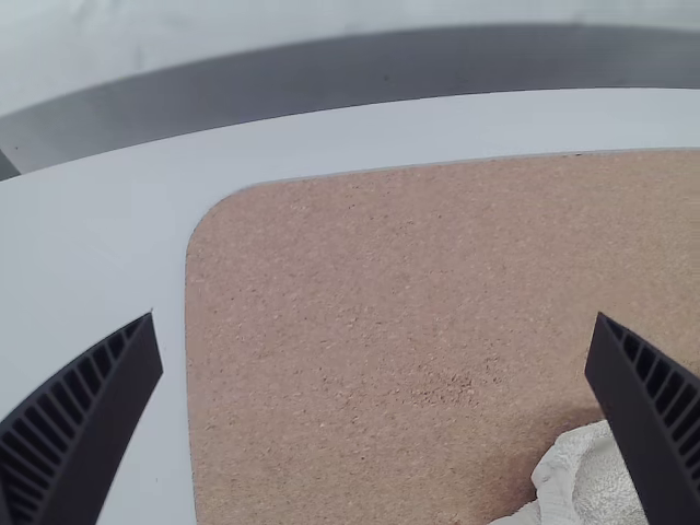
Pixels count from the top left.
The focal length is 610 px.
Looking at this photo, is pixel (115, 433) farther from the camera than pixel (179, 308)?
nope

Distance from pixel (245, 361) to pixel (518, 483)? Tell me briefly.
I get 0.143 m.

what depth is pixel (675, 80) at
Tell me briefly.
About 0.709 m.

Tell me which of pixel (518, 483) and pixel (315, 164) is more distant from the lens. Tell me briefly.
It's pixel (315, 164).

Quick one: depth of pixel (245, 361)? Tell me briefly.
Somewhere near 0.285 m.

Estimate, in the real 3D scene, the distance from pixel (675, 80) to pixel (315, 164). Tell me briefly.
I'd say 0.630 m.

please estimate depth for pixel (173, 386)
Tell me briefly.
0.282 m or so.

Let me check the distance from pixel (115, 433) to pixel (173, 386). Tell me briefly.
approx 0.191 m

